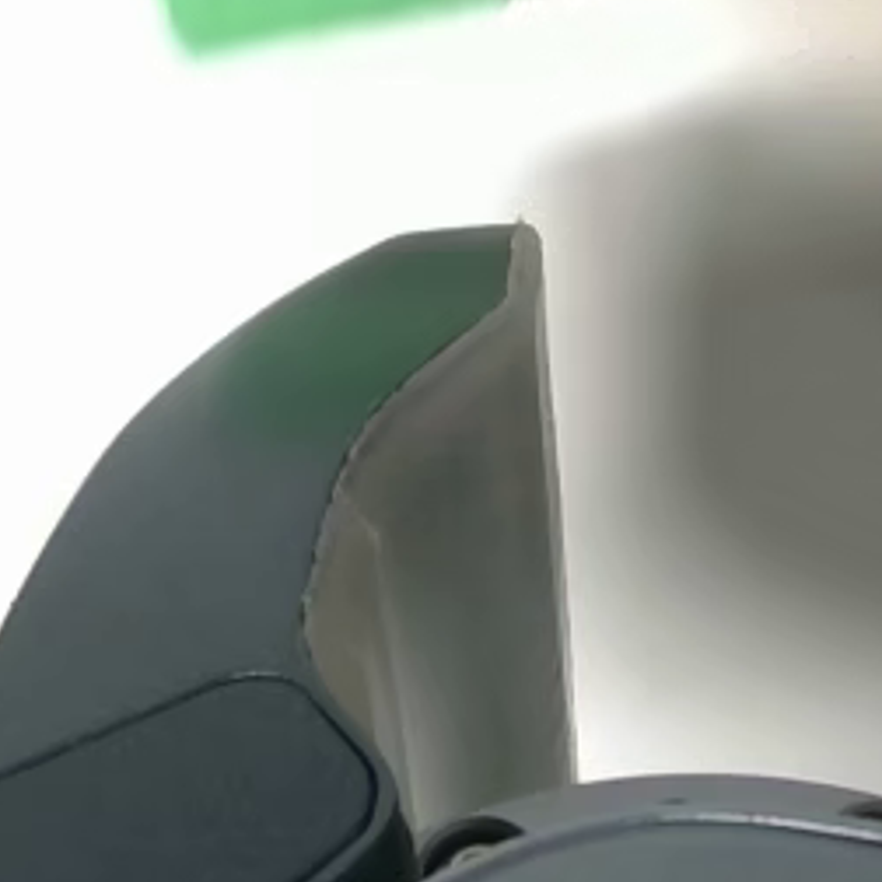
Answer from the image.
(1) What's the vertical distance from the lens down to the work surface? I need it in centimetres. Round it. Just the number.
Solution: 19
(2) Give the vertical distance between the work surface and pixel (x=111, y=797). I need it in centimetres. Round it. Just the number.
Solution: 14
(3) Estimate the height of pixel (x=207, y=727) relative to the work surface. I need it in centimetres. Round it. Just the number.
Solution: 13
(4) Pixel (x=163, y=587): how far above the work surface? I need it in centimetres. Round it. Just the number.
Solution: 12
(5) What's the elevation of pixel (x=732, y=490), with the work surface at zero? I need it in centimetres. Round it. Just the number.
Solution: 0
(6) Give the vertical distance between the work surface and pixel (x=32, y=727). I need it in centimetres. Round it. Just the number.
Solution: 13
